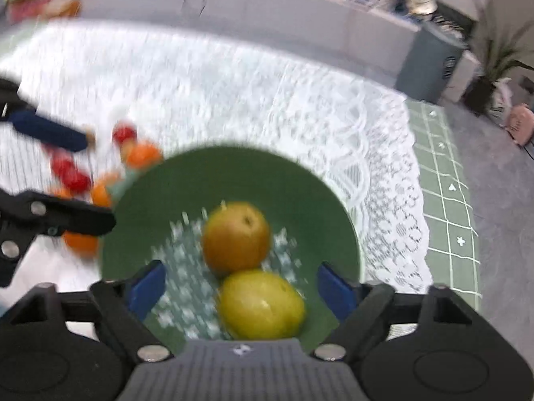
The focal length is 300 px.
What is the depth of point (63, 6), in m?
1.441
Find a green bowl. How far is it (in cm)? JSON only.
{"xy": [194, 180], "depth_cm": 28.5}
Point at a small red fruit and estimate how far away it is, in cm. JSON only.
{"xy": [76, 180], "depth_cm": 30.3}
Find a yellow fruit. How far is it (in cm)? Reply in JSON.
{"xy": [257, 306], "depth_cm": 21.0}
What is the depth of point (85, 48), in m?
0.521
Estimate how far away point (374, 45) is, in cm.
132.4
